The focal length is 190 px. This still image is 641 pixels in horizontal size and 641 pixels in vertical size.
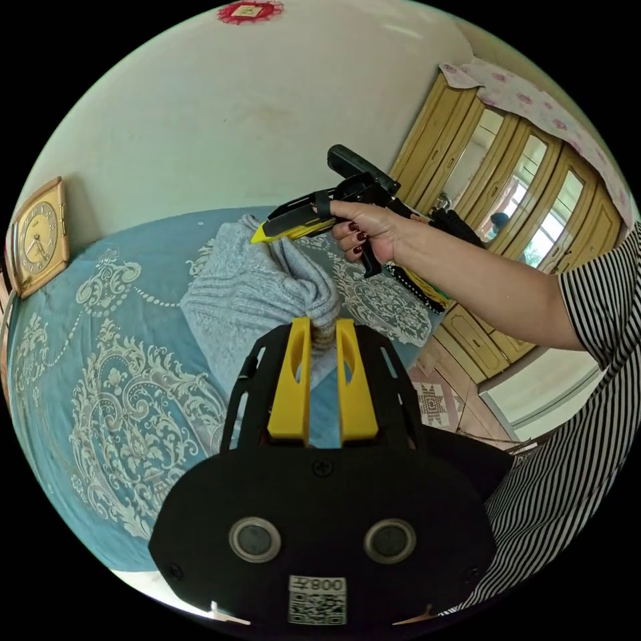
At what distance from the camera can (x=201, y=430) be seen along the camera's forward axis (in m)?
0.248

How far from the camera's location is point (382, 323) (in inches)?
22.18

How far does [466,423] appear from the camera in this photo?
1.132 metres

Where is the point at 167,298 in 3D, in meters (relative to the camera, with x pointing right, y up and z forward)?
(-0.396, 0.066, 0.373)

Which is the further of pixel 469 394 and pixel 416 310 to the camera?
pixel 469 394

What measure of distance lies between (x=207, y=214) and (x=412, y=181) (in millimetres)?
1511

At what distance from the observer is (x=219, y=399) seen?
293 mm

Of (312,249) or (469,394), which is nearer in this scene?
(312,249)

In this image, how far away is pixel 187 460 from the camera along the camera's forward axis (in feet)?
0.668

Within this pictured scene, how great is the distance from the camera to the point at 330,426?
32.3 cm

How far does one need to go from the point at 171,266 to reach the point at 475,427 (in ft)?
7.092

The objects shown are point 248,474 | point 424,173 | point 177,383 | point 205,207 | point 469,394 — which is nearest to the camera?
point 248,474

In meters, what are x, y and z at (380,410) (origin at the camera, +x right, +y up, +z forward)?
(0.023, -0.034, 0.068)

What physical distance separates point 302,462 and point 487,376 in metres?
2.058

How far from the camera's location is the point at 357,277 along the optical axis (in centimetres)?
69.3

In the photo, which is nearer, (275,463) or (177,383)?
(275,463)

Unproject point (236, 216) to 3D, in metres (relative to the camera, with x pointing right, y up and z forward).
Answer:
(-0.397, 0.492, 0.713)

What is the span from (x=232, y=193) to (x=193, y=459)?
103.6 centimetres

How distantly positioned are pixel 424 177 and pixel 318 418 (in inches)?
68.46

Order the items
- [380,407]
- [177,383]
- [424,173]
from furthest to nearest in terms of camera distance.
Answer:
[424,173] → [177,383] → [380,407]

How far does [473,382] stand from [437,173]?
1.895 m

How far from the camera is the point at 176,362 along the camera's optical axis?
11.85 inches

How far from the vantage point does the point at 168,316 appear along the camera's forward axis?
35.0 centimetres
